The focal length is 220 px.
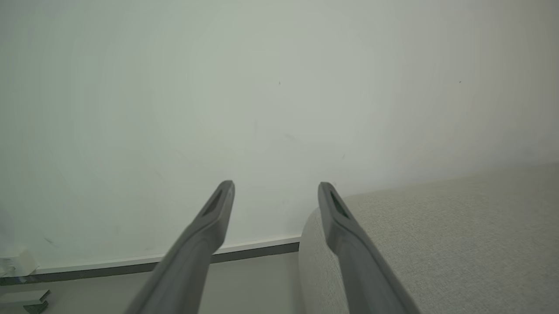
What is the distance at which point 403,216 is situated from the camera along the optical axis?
0.359 m

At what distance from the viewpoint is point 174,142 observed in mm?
631

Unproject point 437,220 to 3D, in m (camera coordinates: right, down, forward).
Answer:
(0.249, 0.073, 0.328)

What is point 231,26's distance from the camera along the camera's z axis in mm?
536

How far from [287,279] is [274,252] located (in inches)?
4.63

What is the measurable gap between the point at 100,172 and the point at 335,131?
2.388ft

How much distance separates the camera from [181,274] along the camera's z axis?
0.212 feet

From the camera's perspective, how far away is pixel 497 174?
0.424m

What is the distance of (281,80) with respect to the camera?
58.8cm

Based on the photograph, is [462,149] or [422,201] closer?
[422,201]

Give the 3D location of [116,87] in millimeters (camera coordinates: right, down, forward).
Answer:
(-435, -235, 567)

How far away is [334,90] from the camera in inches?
23.88

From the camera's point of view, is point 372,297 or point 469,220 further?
point 469,220

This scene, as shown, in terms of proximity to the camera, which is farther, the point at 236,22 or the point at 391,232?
the point at 236,22

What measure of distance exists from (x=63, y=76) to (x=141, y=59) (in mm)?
222

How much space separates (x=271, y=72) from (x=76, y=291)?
100.0 cm

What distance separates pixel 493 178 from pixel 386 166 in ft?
0.998

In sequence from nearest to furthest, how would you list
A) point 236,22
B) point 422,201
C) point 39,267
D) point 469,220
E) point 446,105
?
point 469,220 → point 422,201 → point 236,22 → point 446,105 → point 39,267

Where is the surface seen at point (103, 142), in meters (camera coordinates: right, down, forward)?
(-0.510, -0.093, 0.616)

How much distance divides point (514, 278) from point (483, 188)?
22.3cm

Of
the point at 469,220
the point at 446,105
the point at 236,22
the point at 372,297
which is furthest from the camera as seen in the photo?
the point at 446,105

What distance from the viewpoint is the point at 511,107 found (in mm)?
651

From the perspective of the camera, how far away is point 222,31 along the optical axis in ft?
1.765
